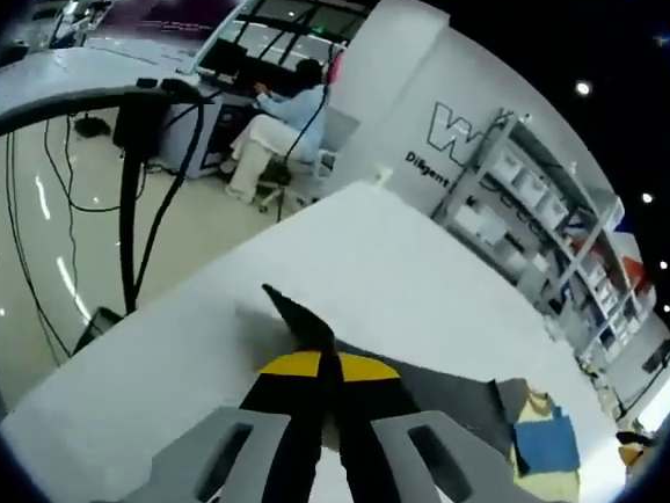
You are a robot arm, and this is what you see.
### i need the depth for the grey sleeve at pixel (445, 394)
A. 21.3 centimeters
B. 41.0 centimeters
A. 21.3 centimeters

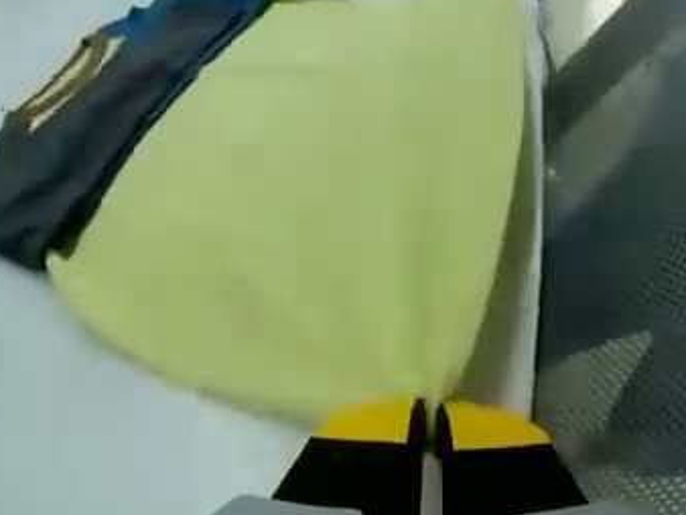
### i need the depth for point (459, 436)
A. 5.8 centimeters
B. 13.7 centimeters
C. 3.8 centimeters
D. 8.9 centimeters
D. 8.9 centimeters

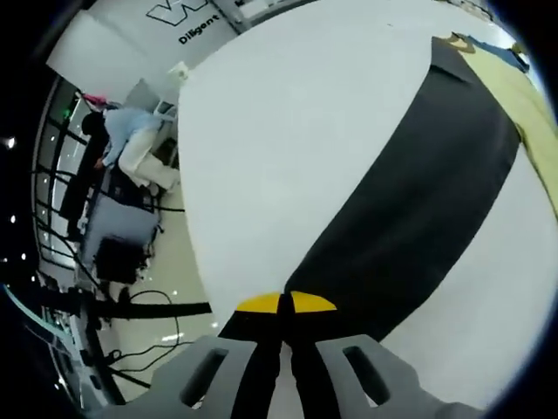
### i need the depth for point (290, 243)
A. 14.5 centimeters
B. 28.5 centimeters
A. 14.5 centimeters

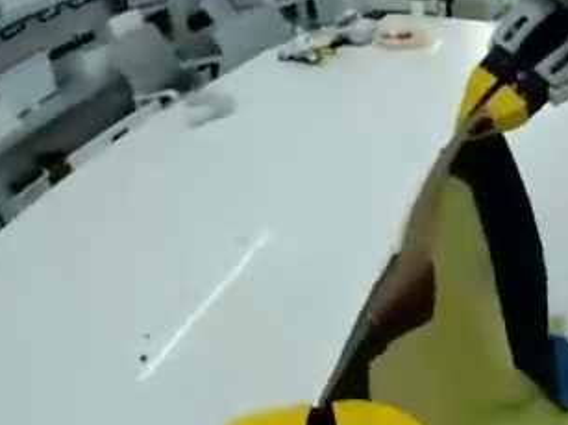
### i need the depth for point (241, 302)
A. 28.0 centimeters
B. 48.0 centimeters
B. 48.0 centimeters

